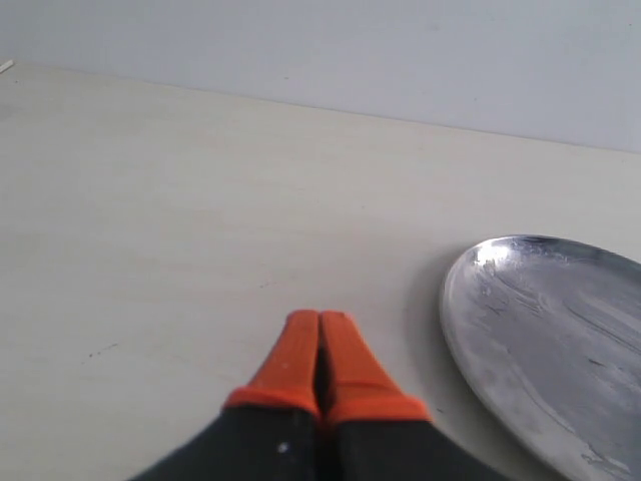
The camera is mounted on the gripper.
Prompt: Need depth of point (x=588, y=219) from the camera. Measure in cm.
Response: 51.2 cm.

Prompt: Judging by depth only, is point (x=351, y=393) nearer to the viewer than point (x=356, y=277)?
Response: Yes.

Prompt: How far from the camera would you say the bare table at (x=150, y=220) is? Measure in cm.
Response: 40.4 cm.

